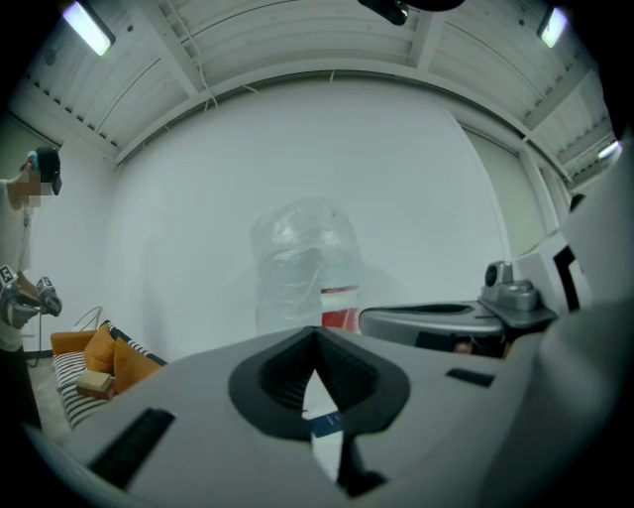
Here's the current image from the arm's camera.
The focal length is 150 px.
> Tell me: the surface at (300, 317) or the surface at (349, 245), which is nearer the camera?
The surface at (300, 317).
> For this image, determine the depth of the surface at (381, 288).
52.9cm.
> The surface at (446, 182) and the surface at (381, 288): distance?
65.7cm.
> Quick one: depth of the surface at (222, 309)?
57.2cm.
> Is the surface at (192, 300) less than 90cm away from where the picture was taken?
Yes.
